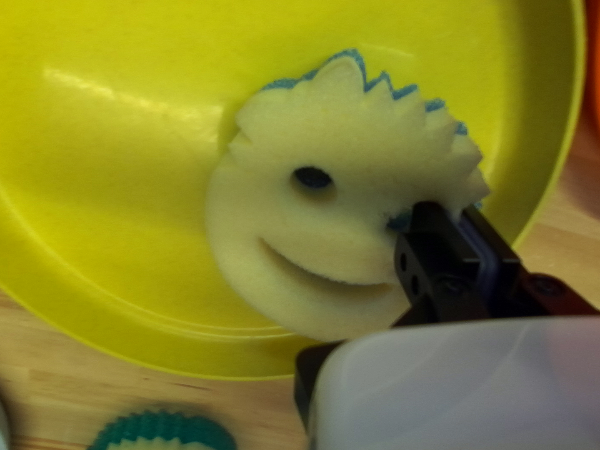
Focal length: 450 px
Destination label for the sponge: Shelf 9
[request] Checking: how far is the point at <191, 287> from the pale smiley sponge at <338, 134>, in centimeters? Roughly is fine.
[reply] around 12cm
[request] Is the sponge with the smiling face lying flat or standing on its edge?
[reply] Lying flat
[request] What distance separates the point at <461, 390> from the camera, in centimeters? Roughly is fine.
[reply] around 7cm
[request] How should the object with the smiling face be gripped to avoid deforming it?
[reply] Gently, with light pressure
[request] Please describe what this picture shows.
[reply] A black gripper is positioned at a pale, smiling sponge with a blue backing on a yellow plate, which rests on a wooden surface.
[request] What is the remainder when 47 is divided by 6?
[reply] Five
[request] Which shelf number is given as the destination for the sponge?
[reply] The sponge should go to shelf 9.
